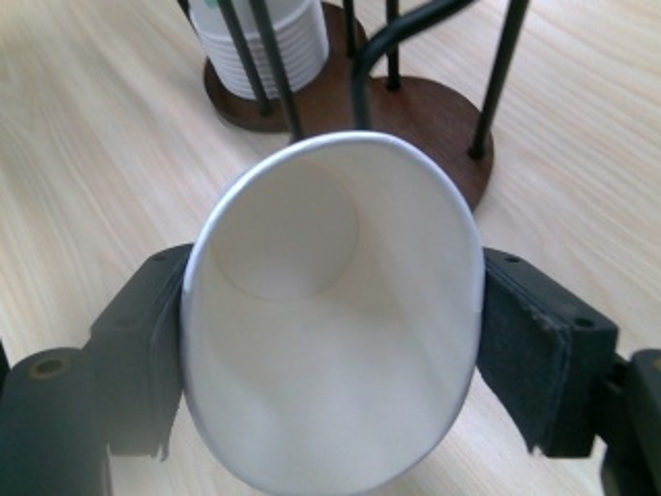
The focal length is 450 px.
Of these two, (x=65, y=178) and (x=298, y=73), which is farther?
(x=65, y=178)

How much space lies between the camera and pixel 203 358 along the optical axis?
0.085 m

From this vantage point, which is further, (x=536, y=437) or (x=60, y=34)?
(x=60, y=34)

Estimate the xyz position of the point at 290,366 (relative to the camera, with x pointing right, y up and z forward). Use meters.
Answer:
(-0.011, -0.031, 0.117)

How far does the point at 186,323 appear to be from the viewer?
77 millimetres

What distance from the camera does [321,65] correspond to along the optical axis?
27.0 cm

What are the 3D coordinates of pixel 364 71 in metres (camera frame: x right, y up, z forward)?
(0.009, 0.048, 0.124)

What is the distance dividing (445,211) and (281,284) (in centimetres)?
8.4

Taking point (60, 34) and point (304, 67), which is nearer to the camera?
point (304, 67)

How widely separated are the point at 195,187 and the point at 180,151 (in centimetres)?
3.1

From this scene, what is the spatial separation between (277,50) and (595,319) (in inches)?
6.40

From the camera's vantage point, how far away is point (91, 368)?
2.38 inches

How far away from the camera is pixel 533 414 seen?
0.256 feet

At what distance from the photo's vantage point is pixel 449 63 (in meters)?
0.272

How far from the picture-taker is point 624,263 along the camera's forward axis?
0.683 ft

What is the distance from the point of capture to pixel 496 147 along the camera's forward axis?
0.797 feet

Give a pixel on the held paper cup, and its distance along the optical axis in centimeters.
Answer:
(333,311), 15.1 centimeters

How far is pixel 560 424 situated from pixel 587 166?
0.193m
